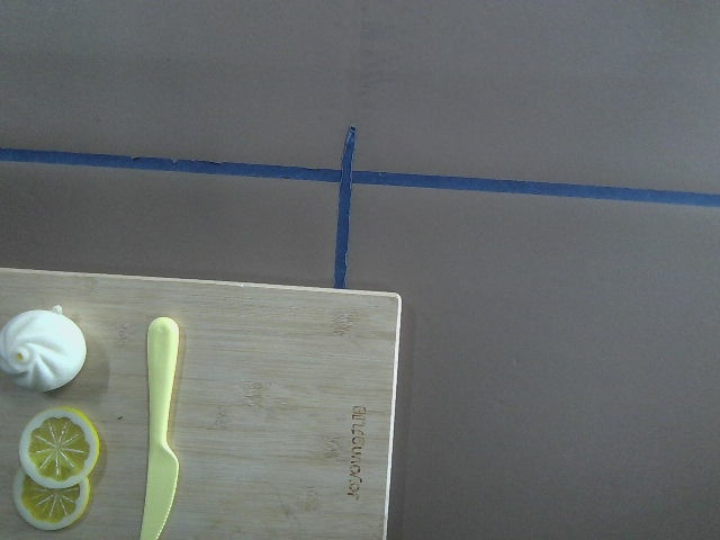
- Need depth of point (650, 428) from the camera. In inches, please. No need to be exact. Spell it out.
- Sixteen inches.
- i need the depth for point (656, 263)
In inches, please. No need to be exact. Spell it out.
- Sixteen inches.
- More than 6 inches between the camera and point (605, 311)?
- Yes.
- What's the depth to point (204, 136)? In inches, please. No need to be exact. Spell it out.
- Sixteen inches.
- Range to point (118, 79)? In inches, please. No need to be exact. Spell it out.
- Sixteen inches.
